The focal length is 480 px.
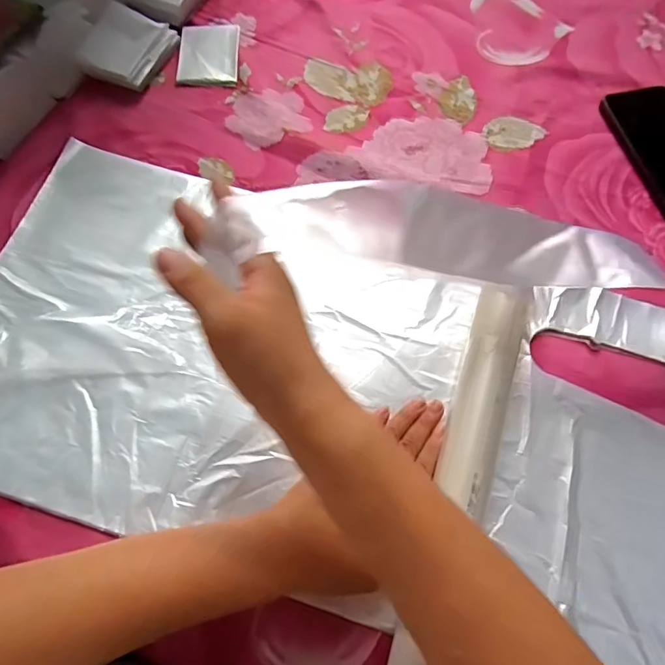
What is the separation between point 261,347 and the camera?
0.222 meters

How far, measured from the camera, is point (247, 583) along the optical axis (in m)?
0.291

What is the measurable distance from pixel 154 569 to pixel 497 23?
2.102ft

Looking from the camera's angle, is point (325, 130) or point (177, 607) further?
point (325, 130)

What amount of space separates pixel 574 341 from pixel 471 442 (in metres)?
0.140

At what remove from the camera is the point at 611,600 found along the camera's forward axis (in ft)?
1.078

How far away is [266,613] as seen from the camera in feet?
1.049

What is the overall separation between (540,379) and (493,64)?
36.4 cm

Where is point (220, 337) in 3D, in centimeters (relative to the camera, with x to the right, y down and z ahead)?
(-5.1, 0.2, 21.8)

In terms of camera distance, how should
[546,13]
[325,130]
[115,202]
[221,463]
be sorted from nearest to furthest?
1. [221,463]
2. [115,202]
3. [325,130]
4. [546,13]

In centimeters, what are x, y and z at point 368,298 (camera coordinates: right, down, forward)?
(3.1, -3.0, 41.8)

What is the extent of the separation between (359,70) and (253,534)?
476 mm

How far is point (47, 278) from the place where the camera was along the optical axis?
1.344 ft

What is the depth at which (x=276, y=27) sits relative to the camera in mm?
545

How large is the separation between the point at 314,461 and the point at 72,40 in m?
0.494

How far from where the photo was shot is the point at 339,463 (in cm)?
22.8

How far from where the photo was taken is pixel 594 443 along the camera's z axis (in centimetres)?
36.7

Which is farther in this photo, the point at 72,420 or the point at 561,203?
the point at 561,203

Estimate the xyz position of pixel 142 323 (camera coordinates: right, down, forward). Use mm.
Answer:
(-154, -7, 390)

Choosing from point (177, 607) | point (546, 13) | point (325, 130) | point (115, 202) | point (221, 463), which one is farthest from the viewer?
point (546, 13)

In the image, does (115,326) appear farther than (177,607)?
Yes

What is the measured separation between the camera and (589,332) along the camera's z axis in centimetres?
40.3

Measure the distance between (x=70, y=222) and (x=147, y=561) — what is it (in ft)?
1.009
